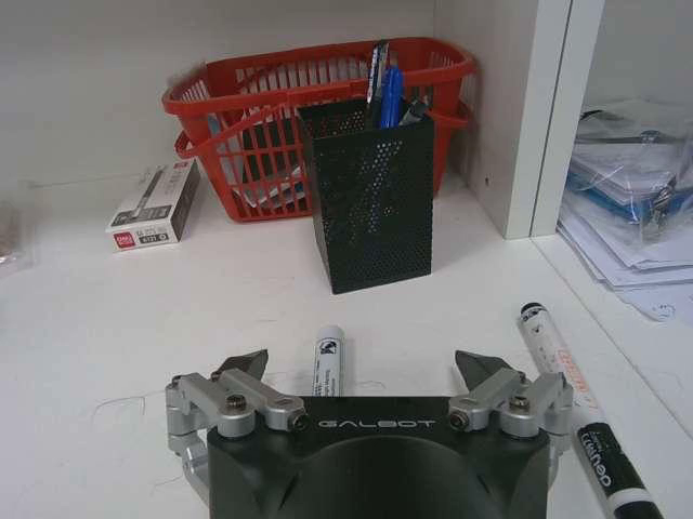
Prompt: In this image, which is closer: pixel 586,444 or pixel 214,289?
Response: pixel 586,444

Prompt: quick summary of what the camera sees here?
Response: A gripper marked GALBOT is over a white surface with two markers, a black pen holder, a red basket, a small box and some papers off to the right.

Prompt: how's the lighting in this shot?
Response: Fairly even and bright enough

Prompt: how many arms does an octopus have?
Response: An octopus has eight arms.

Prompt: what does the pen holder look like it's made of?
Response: It looks like black perforated metal mesh.

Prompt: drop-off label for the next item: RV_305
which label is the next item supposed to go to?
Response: RV_305

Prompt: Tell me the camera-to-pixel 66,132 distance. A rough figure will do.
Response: about 19 inches

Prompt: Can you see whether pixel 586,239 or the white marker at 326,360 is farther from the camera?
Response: pixel 586,239

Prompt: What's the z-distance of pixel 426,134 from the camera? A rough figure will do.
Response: about 9 inches

